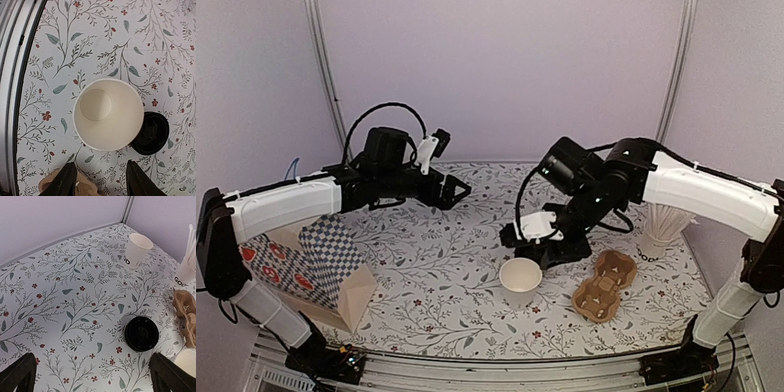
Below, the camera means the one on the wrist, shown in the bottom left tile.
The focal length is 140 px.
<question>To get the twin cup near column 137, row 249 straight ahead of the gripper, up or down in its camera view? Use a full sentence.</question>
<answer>In the gripper's camera frame, the direction toward the twin cup near column 137, row 249 is up.</answer>
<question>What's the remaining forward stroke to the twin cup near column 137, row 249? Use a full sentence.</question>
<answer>Along where the gripper points, the separation between its tips and the twin cup near column 137, row 249 is 0.368 metres.</answer>
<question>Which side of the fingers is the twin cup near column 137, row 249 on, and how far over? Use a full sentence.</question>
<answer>To line the gripper up with the twin cup near column 137, row 249, it needs to move 0.141 metres right.</answer>
